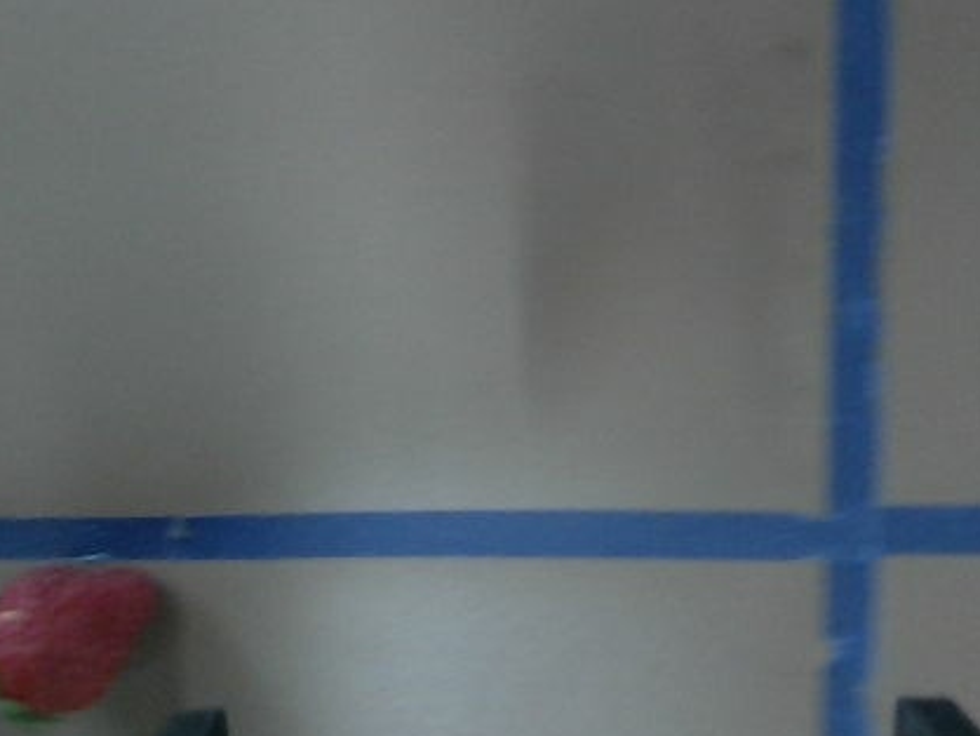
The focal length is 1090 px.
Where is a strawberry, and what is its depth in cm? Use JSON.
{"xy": [69, 626], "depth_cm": 23.7}
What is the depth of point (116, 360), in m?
0.244
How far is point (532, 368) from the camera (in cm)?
22.7
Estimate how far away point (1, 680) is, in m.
0.229
